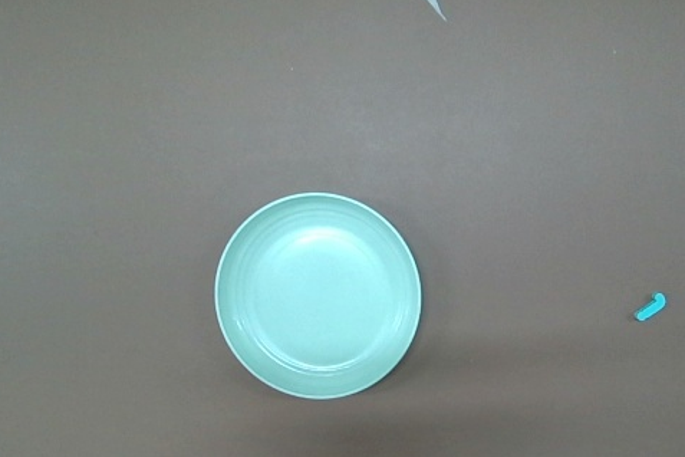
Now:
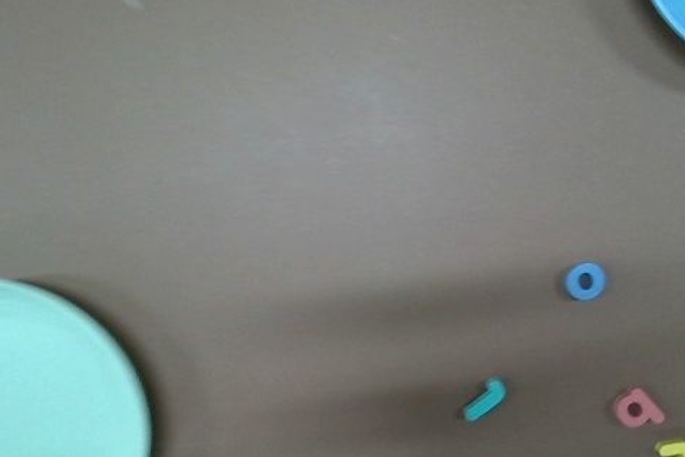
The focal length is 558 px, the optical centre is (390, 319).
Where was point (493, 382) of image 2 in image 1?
[657, 294]
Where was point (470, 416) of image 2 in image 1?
[639, 317]
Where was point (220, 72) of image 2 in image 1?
[496, 67]
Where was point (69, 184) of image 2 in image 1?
[382, 135]
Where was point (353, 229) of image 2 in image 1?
[573, 179]
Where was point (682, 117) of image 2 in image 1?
out of view
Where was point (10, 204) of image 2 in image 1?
[339, 146]
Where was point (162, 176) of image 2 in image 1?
[447, 134]
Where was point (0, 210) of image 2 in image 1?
[331, 150]
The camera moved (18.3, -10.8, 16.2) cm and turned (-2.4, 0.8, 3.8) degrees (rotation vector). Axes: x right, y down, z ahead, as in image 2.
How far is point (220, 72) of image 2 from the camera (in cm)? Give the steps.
Match in image 1: (496, 67)
Lens distortion: small
Corrected for the turn = (496, 67) rotated by (2.4, -0.8, -3.8) degrees = (472, 33)
Parallax in x = 472 - 220 = 252 px
Pixels from centre = 472 - 390 = 82 px
Depth = (focal length * move right - pixels from centre * move ahead) / parallax = (558 * 18.3 - 82 * 16.2) / 252 = (10211.4 - 1328.4) / 252 = 8883 / 252 = 35.2 cm
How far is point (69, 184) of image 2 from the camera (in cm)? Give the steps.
Match in image 1: (382, 135)
Lens distortion: small
Corrected for the turn = (382, 135) rotated by (2.4, -0.8, -3.8) degrees = (361, 110)
Parallax in x = 361 - 69 = 292 px
Pixels from centre = 361 - 390 = -29 px
Depth = (focal length * move right - pixels from centre * move ahead) / parallax = (558 * 18.3 - (-29) * 16.2) / 292 = (10211.4 - (-469.8)) / 292 = 10681.2 / 292 = 36.6 cm
